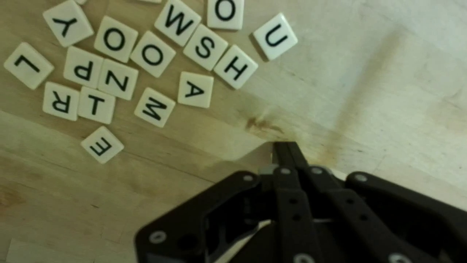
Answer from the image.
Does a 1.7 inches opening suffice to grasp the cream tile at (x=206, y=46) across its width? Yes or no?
yes
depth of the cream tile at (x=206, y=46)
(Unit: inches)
roughly 5.8 inches
